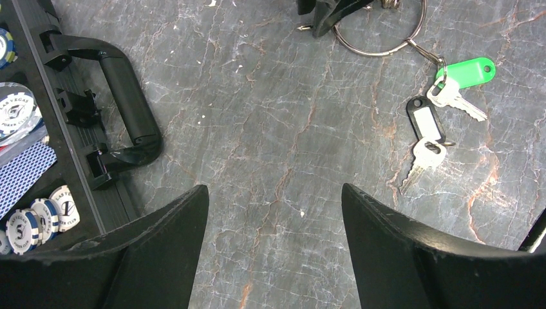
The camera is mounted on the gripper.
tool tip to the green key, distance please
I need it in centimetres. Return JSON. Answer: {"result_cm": 20.9}
